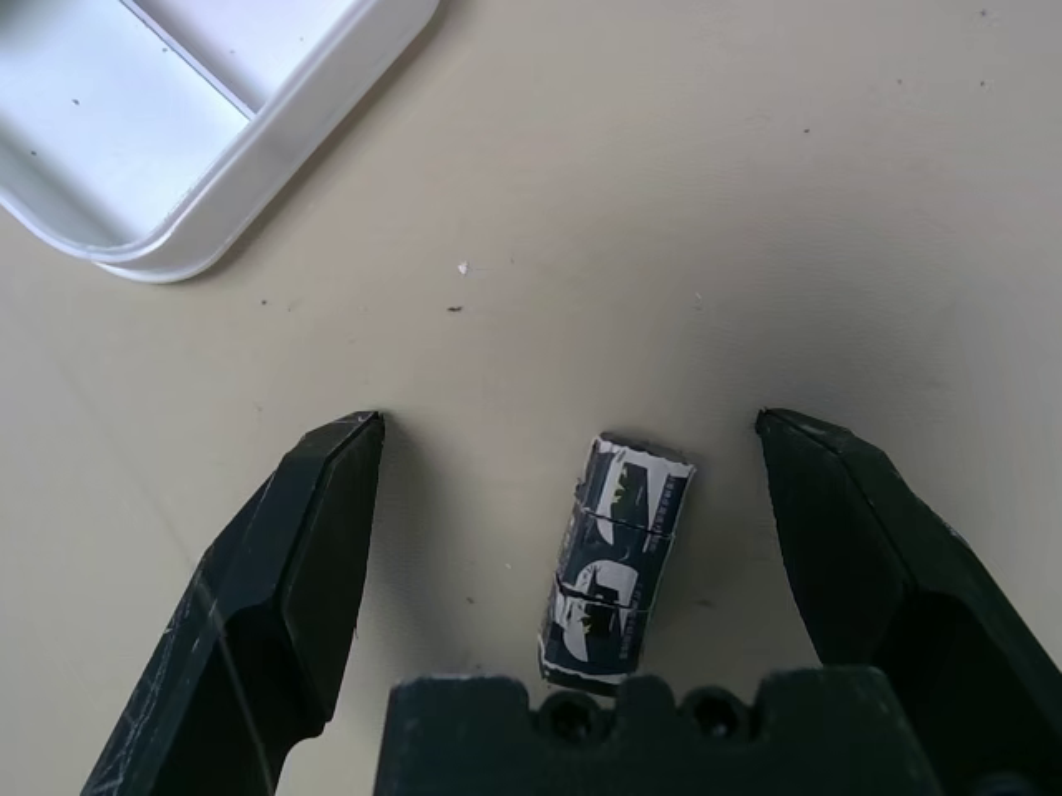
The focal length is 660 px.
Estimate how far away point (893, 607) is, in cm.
7.8
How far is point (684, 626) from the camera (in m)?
0.122
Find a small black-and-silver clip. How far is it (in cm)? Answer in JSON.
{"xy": [616, 563], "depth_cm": 10.8}
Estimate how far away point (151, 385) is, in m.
0.120
